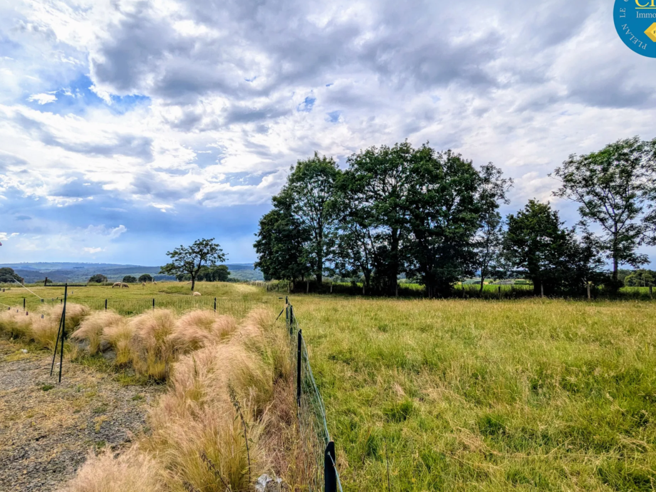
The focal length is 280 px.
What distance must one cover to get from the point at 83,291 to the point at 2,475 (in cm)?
2984

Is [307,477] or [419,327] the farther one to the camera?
[419,327]

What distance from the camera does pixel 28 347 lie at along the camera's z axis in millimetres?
9733

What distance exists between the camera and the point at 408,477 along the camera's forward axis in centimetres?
242

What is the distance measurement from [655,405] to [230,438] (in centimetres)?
459

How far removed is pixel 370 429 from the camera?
10.1 feet

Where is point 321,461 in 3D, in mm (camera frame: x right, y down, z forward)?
(-54, 1869, 2399)

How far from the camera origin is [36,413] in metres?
5.39

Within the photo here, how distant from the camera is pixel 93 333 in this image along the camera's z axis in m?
9.17

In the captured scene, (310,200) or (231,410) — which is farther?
(310,200)

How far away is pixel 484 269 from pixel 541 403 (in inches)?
854

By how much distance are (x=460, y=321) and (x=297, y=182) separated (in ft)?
81.8

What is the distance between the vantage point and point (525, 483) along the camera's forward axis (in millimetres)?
2199

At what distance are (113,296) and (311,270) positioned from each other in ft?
53.4

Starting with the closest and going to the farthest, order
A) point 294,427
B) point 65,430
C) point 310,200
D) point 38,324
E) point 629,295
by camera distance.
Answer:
point 294,427 → point 65,430 → point 38,324 → point 629,295 → point 310,200

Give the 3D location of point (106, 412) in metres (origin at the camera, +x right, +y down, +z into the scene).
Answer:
(-4.26, 3.21, 5.44)

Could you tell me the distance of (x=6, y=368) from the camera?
7.76 m

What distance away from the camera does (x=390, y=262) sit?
79.6 feet

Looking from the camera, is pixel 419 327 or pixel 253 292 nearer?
pixel 419 327

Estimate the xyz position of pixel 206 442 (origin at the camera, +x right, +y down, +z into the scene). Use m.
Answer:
(-1.22, 1.98, 2.81)

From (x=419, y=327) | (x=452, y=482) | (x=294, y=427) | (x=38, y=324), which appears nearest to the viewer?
(x=452, y=482)

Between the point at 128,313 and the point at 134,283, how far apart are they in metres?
33.4

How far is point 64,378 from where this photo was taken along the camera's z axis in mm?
7030
